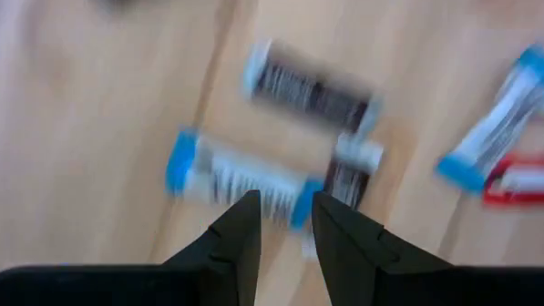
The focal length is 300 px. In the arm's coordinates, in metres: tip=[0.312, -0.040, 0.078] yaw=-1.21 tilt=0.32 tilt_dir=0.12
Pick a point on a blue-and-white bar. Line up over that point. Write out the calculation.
Blue-and-white bar: pixel (240, 178)
Going straight down, the gripper lands at: (267, 177)
Gap right in the picture ≈ -0.017 m
Gap up in the picture ≈ 0.000 m
Picture right, in the arm's axes = (cos(yaw), sin(yaw)) = (cos(-1.21), sin(-1.21)) = (0.353, -0.936)
Picture up, in the arm's axes = (-sin(yaw), cos(yaw)) = (0.936, 0.353)
Move = gap right × picture right + gap up × picture up = -0.017 × (0.353, -0.936) + 0.000 × (0.936, 0.353) = (-0.006, 0.016) m
Target = tip + move = (0.312, -0.040) + (-0.006, 0.016) = (0.306, -0.024) m
Distance to move = √((-0.006)² + 0.016²) = 0.017 m
Lined up before the move (within 0.02 m)? 0.017 < 0.02, so yes
